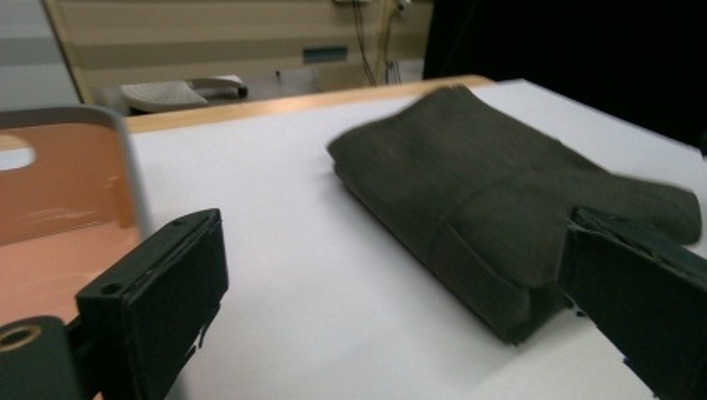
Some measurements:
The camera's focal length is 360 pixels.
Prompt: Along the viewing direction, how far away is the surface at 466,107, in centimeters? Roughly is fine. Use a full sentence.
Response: From the lens, the surface at 466,107 is about 33 cm away.

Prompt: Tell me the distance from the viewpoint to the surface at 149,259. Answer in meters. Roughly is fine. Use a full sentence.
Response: In camera coordinates, the surface at 149,259 has a depth of 0.07 m.

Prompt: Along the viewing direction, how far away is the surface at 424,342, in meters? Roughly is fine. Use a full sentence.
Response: From the lens, the surface at 424,342 is about 0.21 m away.

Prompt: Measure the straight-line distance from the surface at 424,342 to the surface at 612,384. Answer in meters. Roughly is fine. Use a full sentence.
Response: The estimated distance from the surface at 612,384 to the surface at 424,342 is 0.11 m.

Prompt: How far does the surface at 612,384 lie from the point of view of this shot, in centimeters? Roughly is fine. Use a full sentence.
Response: Measured from the camera, the surface at 612,384 is 20 cm away.

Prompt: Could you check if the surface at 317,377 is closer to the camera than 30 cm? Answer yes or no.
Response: Yes

